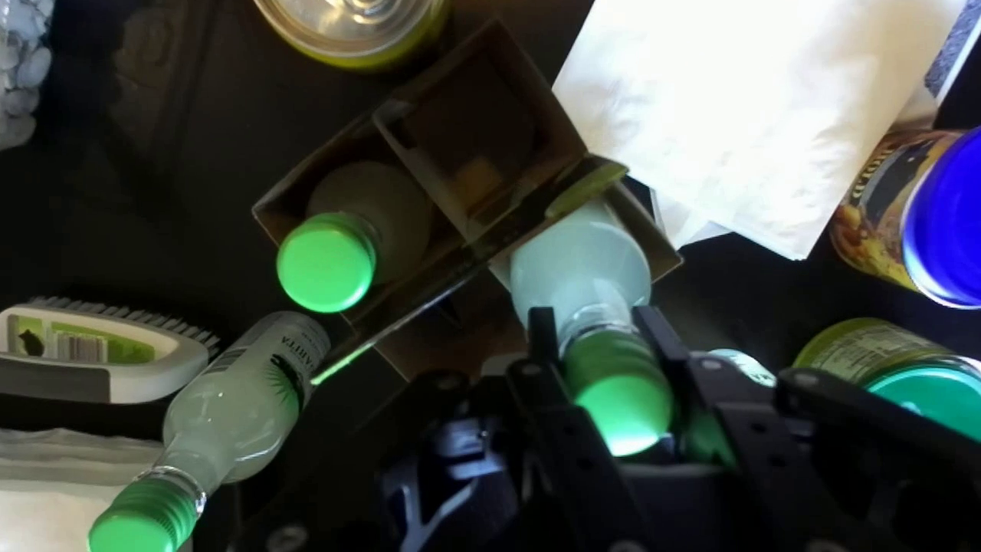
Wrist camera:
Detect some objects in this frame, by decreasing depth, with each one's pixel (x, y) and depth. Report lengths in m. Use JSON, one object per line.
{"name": "white paper packet", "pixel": [756, 118], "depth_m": 0.302}
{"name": "green-lidded jar", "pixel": [901, 366], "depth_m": 0.281}
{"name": "blue-lidded jar", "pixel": [911, 218], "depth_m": 0.265}
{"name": "bag of white pebbles", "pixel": [25, 61], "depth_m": 0.265}
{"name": "yellow metal can", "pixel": [360, 35], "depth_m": 0.221}
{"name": "green-lidded jar", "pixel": [327, 264], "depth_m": 0.175}

